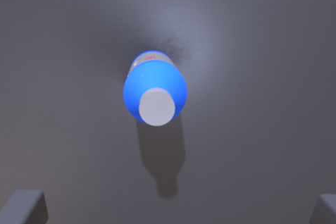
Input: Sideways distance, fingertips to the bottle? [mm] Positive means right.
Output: -7
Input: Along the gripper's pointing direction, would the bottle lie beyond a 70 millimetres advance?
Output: yes
